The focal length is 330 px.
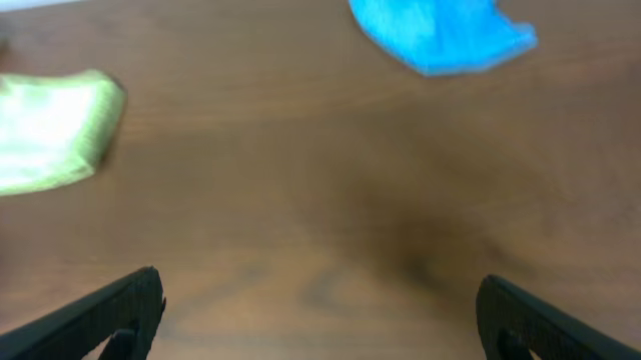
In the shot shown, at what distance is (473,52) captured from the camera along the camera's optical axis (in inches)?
15.66

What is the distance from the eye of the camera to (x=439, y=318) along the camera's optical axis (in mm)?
274

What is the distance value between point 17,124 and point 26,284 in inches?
8.27

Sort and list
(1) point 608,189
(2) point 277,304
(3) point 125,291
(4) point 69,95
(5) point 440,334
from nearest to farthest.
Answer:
(3) point 125,291 < (5) point 440,334 < (2) point 277,304 < (1) point 608,189 < (4) point 69,95

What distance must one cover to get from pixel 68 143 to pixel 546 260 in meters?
0.509

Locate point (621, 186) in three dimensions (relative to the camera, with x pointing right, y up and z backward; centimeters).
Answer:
(29.6, -0.8, -31.3)

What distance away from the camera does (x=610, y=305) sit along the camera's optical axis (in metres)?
0.265

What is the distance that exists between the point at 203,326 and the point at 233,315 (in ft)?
0.092

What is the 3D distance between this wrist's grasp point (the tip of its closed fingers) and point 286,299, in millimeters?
214

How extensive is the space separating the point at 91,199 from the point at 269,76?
0.853 ft

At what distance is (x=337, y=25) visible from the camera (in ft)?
1.547

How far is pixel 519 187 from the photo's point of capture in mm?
323

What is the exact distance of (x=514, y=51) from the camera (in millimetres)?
405

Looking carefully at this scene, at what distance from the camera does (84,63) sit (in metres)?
0.488

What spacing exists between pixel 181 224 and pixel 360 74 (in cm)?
28.0

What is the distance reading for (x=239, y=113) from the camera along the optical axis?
1.337 feet

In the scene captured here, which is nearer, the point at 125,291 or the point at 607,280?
the point at 125,291

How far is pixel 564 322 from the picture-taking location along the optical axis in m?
0.066

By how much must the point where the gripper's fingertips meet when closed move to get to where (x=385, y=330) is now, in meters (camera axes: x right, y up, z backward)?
(0.057, -0.094, -0.179)

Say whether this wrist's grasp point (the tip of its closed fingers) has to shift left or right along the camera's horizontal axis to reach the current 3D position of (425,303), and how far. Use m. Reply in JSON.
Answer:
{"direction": "right", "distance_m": 0.093}

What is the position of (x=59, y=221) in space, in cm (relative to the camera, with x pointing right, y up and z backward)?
(-28.6, -4.8, -35.6)

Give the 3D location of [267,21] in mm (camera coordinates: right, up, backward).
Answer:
(-75, 239, -492)

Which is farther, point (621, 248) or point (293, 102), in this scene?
point (293, 102)

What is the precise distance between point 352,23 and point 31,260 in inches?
19.18

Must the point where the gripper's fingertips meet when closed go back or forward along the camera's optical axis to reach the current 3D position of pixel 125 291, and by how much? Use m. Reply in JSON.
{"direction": "back", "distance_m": 0.017}

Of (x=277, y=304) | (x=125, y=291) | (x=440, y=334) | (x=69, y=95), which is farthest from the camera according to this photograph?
(x=69, y=95)

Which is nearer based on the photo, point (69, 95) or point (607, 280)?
point (607, 280)
